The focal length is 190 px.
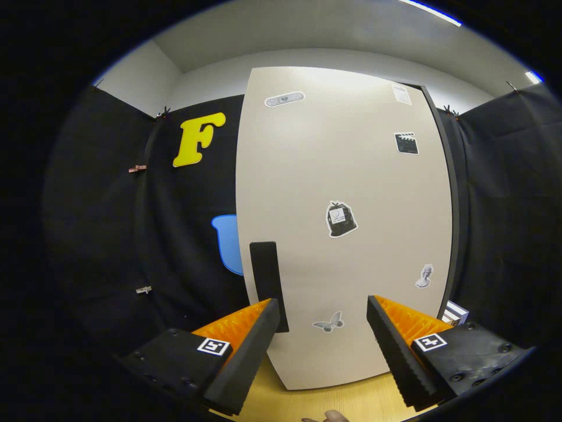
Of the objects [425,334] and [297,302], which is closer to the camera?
[425,334]

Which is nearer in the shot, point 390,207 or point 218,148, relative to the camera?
point 390,207

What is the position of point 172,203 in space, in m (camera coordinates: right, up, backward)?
(-0.511, 0.043, -0.791)

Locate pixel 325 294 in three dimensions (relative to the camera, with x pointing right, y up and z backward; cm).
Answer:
(5.5, -12.8, -22.9)

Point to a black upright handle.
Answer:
(267,281)

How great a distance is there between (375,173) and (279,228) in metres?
0.152

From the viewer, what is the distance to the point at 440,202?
22.8 cm

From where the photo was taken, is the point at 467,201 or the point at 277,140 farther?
the point at 467,201

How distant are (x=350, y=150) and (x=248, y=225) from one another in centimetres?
17.2

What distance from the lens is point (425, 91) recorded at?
9.26 inches

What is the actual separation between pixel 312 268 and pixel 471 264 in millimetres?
1060

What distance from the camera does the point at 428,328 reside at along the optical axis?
0.212ft

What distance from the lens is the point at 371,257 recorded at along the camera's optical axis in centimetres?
22.9

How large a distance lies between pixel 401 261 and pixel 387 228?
0.063 meters

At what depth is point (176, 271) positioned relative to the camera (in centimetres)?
76.0

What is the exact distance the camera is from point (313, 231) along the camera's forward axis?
0.756 feet

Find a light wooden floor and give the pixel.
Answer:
(346,399)

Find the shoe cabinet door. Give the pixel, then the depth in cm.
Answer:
[346, 176], 23.1 cm

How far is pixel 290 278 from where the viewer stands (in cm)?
22.9

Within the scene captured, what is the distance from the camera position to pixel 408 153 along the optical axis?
23.1 cm
